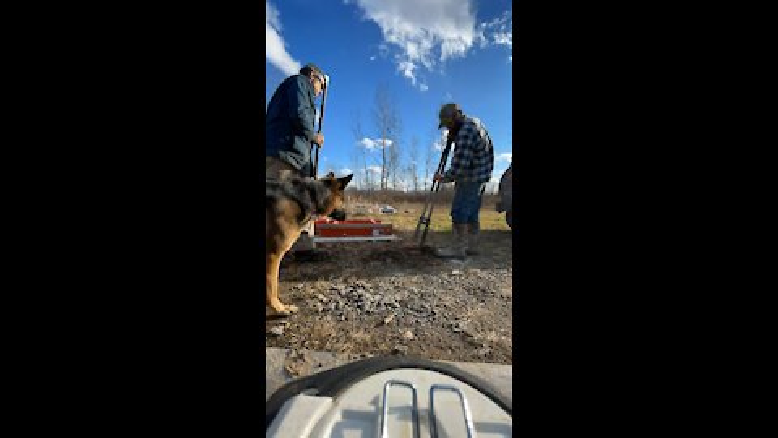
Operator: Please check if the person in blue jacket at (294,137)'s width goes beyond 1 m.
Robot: no
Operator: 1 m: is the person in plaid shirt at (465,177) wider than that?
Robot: no
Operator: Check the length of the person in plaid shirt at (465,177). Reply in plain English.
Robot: The actual length of the person in plaid shirt at (465,177) is close to 1.56 m.
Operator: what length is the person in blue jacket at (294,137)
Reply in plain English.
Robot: The actual length of the person in blue jacket at (294,137) is close to 1.58 m.
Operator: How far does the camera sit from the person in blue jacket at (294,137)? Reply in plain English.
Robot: The person in blue jacket at (294,137) lies at roughly 2.82 m from the camera.
